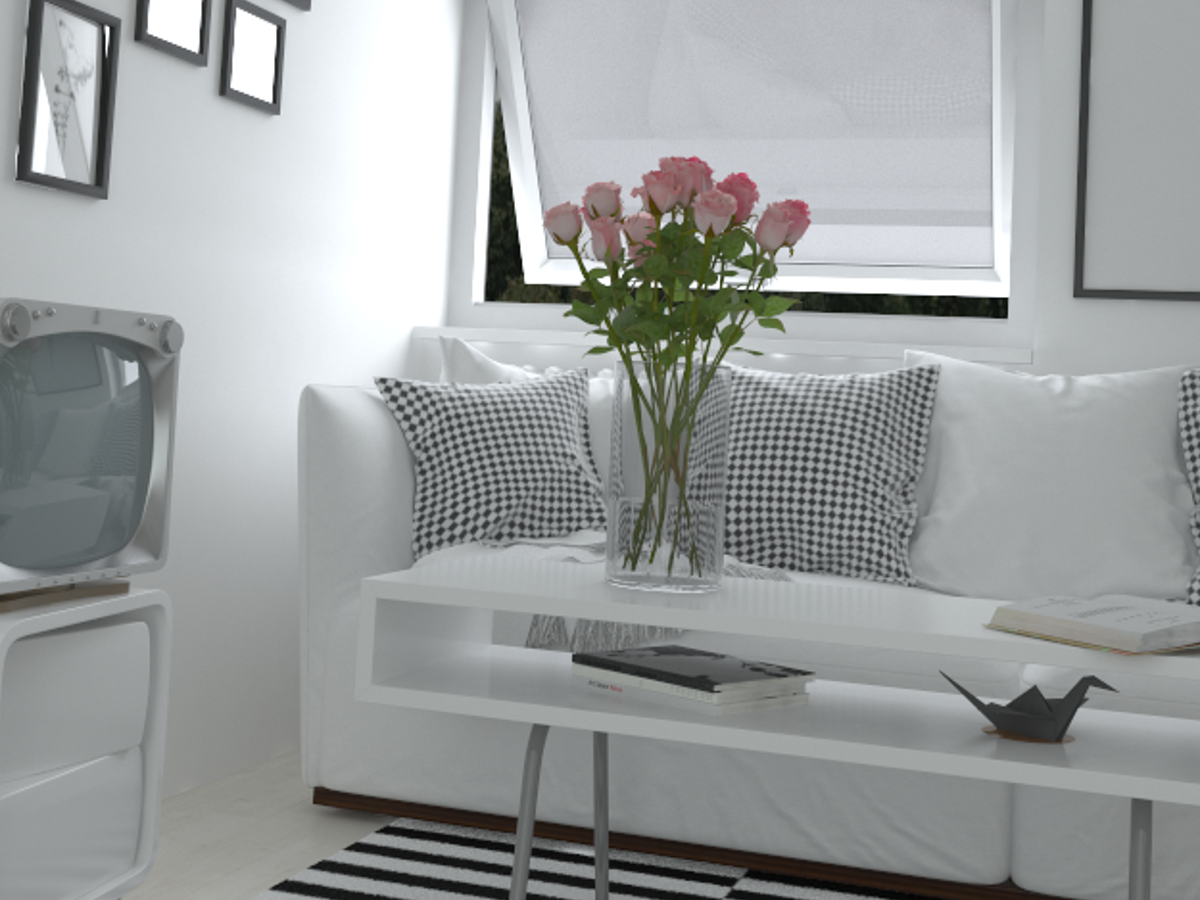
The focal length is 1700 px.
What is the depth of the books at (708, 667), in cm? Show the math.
Edges: (573, 654), (805, 687)
Actual size ≈ 31.7 cm
Size in the image = sqrt((805 - 573)^2 + (687 - 654)^2) = 234 px
Distance = focal length * actual size / size in the image = 1700 * 31.7 / 234 = 230.3 cm
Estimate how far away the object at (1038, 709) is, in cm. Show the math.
Edges: (955, 689), (1118, 691)
Actual size ≈ 20.4 cm
Size in the image = sqrt((1118 - 955)^2 + (691 - 689)^2) = 163 px
Distance = focal length * actual size / size in the image = 1700 * 20.4 / 163 = 212.8 cm
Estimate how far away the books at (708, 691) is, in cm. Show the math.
Edges: (573, 675), (812, 677)
Actual size ≈ 32.4 cm
Size in the image = sqrt((812 - 573)^2 + (677 - 675)^2) = 239 px
Distance = focal length * actual size / size in the image = 1700 * 32.4 / 239 = 230.5 cm
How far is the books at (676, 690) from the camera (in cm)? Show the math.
Edges: (571, 674), (807, 684)
Actual size ≈ 31.9 cm
Size in the image = sqrt((807 - 571)^2 + (684 - 674)^2) = 236 px
Distance = focal length * actual size / size in the image = 1700 * 31.9 / 236 = 229.8 cm
